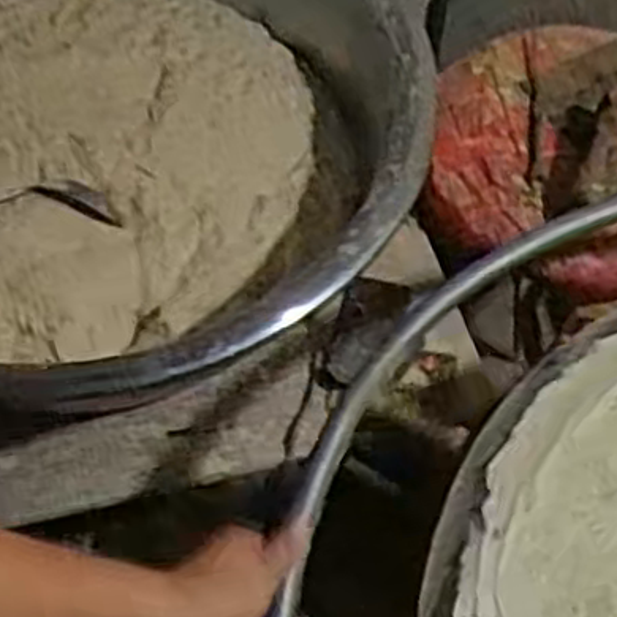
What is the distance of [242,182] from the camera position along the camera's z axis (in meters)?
0.986

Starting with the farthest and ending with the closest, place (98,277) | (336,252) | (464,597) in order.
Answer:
(98,277), (336,252), (464,597)

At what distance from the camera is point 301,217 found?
91.3cm

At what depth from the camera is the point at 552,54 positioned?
3.579 feet

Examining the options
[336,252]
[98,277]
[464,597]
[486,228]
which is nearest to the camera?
[464,597]

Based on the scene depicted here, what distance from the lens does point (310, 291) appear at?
0.785 metres

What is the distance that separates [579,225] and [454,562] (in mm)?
303

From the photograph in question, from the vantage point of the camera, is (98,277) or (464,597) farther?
(98,277)

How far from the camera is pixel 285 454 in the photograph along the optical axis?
35.70 inches

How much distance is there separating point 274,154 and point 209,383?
8.99 inches

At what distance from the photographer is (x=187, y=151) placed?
1.021 m

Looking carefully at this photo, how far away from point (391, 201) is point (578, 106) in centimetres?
31.3

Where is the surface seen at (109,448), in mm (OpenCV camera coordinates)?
(-167, 118, 895)

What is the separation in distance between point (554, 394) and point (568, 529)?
3.71 inches

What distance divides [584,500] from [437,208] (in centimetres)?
40.5

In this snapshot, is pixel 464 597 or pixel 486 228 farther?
pixel 486 228

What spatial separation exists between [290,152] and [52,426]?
32.9 centimetres

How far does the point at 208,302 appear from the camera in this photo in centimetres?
88.1

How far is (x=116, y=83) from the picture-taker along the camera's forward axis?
104.6 centimetres

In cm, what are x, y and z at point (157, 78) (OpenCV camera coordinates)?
(-14.4, -21.9, 103.5)

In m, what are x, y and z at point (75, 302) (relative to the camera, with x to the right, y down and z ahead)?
(-0.183, -0.004, 0.837)

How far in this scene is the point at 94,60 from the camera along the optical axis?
3.450 feet
